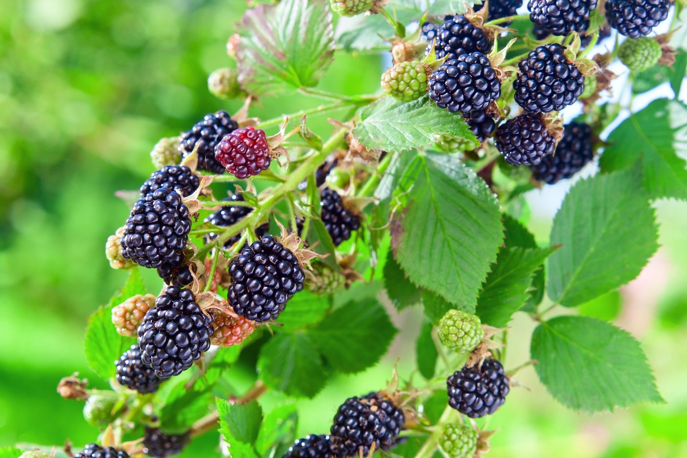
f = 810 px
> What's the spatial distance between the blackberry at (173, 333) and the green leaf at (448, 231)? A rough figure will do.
99 millimetres
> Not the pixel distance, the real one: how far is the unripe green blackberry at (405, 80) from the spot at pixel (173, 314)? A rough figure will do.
95 millimetres
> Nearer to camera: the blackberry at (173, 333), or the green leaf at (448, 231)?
the blackberry
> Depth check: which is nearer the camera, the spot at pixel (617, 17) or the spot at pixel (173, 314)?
the spot at pixel (173, 314)
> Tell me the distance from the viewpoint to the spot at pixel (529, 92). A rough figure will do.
232 millimetres
